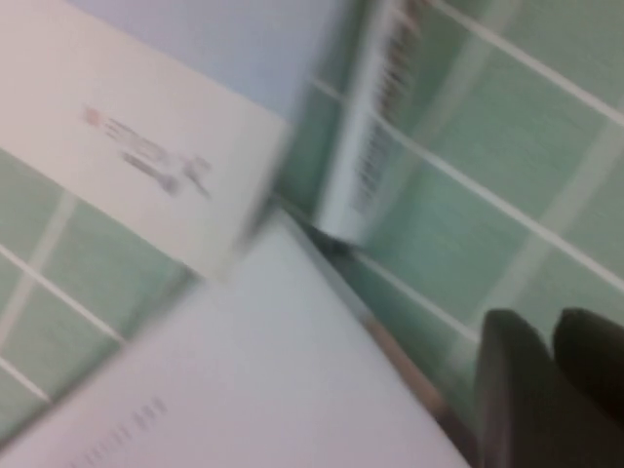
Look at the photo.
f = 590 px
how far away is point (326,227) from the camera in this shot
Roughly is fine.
Roughly 199 millimeters
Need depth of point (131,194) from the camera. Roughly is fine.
Roughly 222 millimeters
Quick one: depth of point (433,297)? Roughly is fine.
Roughly 203 millimeters
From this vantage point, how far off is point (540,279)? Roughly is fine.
Roughly 195 millimeters
